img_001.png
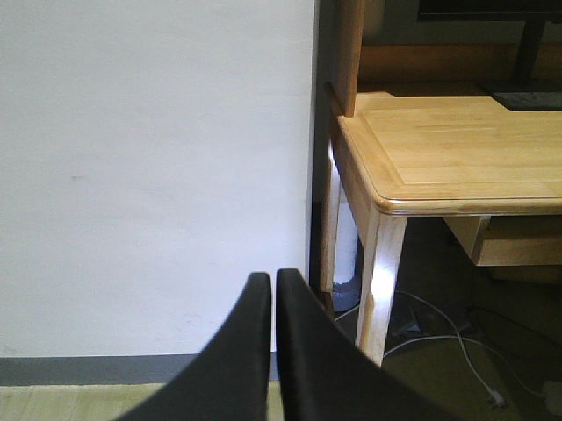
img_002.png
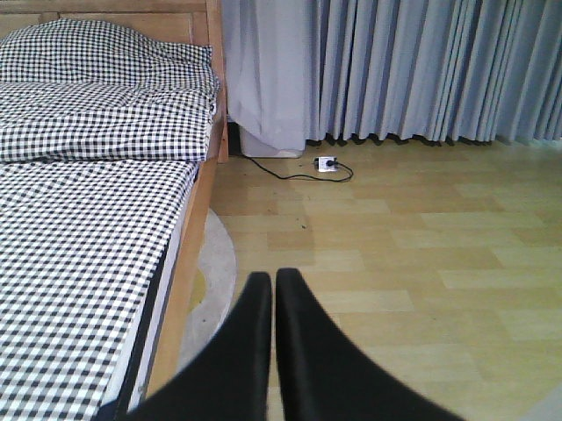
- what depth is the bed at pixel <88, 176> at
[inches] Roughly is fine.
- 44 inches
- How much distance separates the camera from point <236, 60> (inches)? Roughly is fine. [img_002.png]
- 85 inches
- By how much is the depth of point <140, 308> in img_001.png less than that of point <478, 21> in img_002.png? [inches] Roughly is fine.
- 47 inches
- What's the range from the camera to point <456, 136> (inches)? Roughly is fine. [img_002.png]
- 98 inches
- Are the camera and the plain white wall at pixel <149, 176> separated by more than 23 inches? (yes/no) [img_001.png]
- Yes
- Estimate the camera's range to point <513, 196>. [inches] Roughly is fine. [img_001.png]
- 22 inches
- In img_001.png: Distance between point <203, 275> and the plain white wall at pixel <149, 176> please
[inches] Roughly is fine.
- 11 inches
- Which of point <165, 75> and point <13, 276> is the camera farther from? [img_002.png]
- Point <165, 75>
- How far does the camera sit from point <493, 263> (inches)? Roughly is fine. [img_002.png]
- 63 inches
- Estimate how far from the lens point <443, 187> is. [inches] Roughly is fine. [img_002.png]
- 83 inches
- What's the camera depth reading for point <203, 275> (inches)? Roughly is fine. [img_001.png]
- 38 inches
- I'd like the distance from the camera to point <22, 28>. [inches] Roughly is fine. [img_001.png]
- 28 inches
